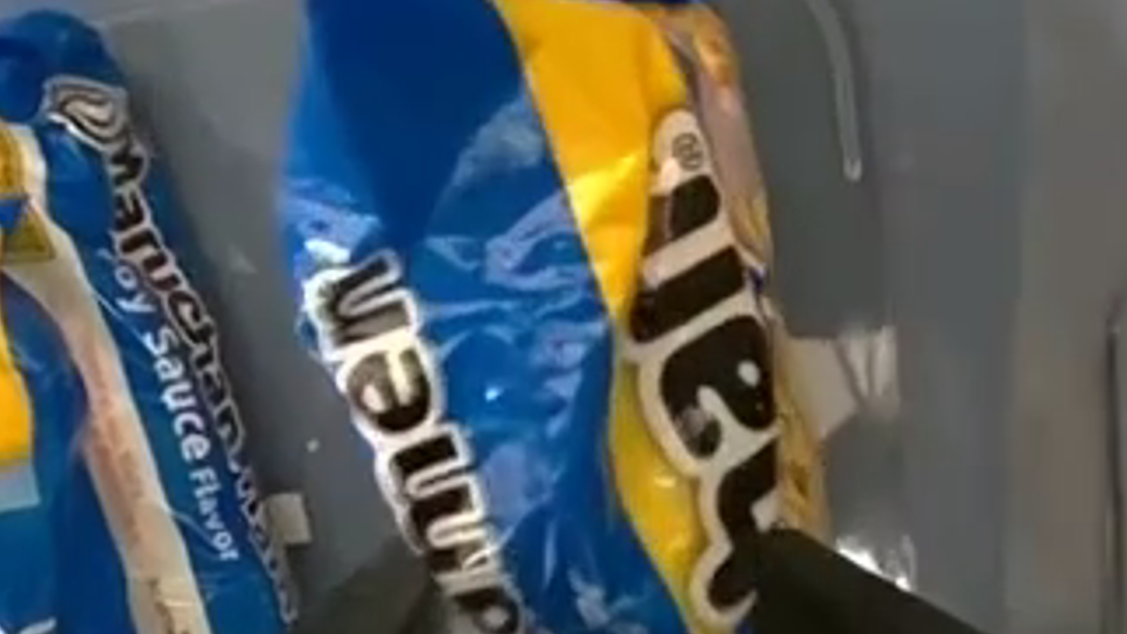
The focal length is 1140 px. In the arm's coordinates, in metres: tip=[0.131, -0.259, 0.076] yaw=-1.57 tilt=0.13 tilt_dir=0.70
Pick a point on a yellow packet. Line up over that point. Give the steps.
Yellow packet: pixel (544, 404)
Going straight down, the gripper lands at: (604, 576)
Gap right in the picture ~ -0.005 m
Gap up in the picture ~ 0.020 m
Picture right, in the arm's axes = (cos(yaw), sin(yaw)) = (cos(-1.57), sin(-1.57)) = (0.001, -1.000)
Picture up, in the arm's axes = (-sin(yaw), cos(yaw)) = (1.000, 0.001)
Move = gap right * picture right + gap up * picture up = -0.005 * (0.001, -1.000) + 0.020 * (1.000, 0.001) = (0.020, 0.005) m
Target = tip + move = (0.131, -0.259) + (0.020, 0.005) = (0.151, -0.254) m
Length of the move = sqrt(0.020**2 + 0.005**2) = 0.021 m
Lined up before the move (within 0.02 m)? 0.021 >= 0.02, so no
